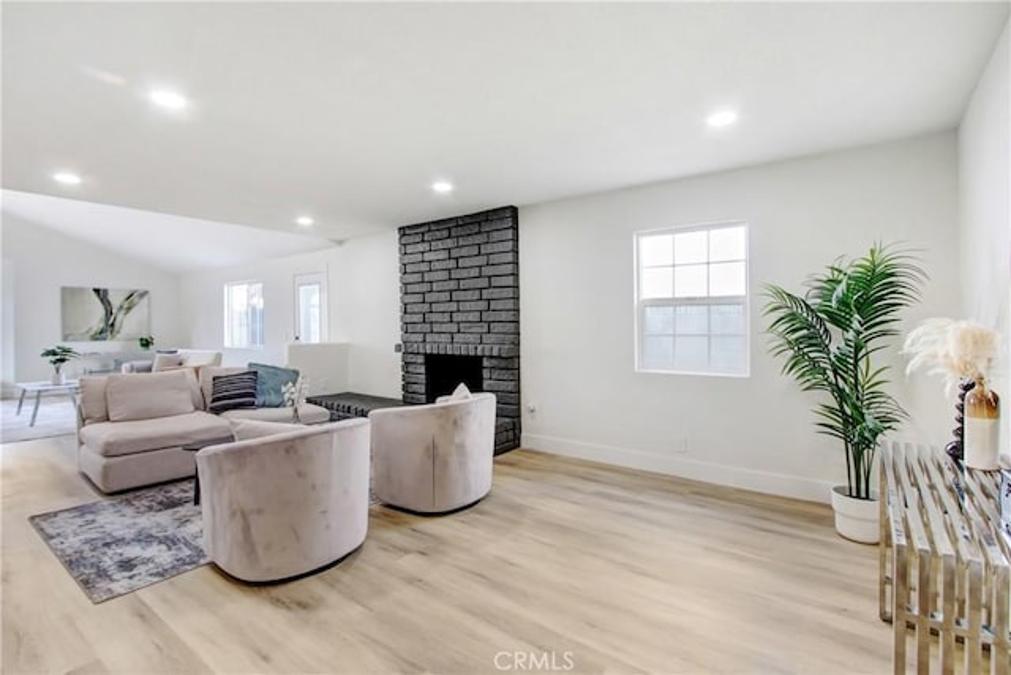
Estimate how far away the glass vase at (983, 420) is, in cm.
172.2
